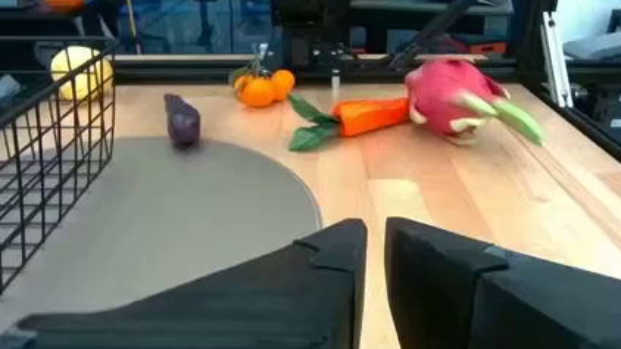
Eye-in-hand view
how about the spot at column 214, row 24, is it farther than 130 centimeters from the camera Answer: yes
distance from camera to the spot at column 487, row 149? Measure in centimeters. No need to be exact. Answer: about 57 centimeters
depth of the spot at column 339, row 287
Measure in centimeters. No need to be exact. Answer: about 6 centimeters
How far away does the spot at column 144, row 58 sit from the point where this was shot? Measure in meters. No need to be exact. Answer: about 0.87 meters
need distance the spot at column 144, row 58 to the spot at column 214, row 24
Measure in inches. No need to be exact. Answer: about 100 inches
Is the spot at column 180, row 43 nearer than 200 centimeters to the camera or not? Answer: no
